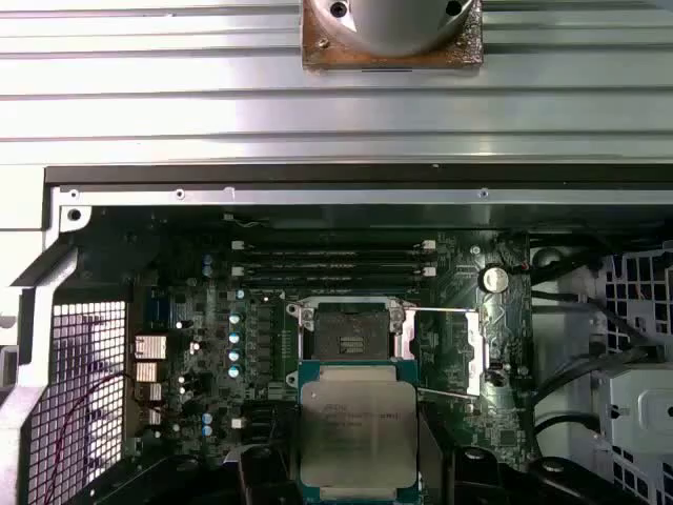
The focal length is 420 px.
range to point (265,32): 0.369 m
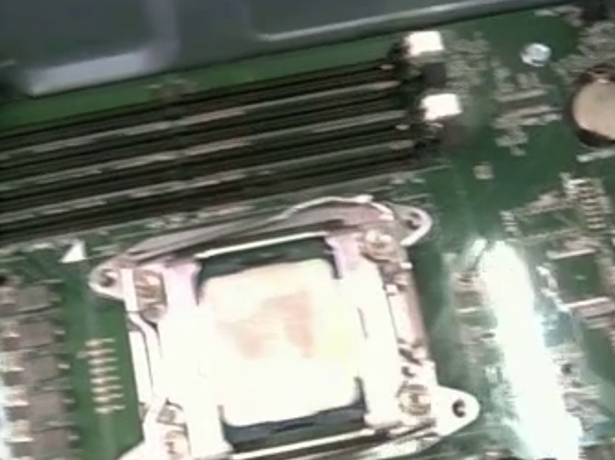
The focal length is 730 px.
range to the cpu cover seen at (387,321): 0.213 m
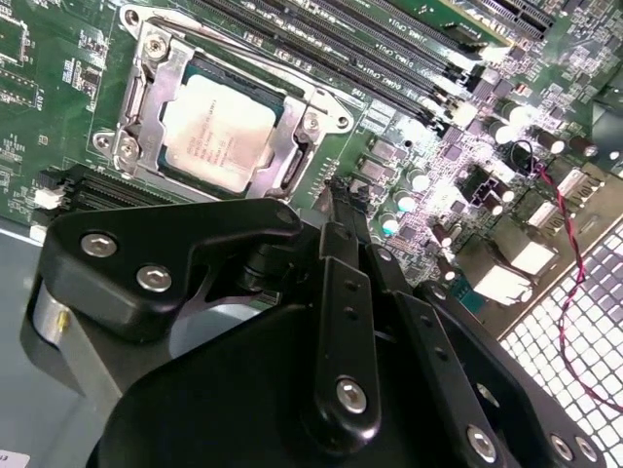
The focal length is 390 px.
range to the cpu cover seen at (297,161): 0.176 m
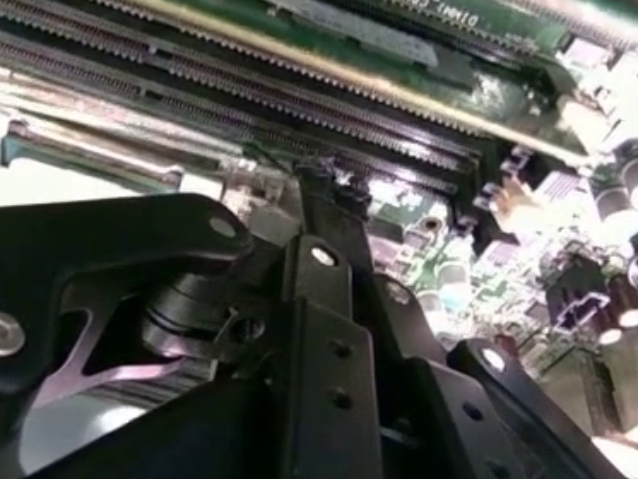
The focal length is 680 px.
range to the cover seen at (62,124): 0.145 m
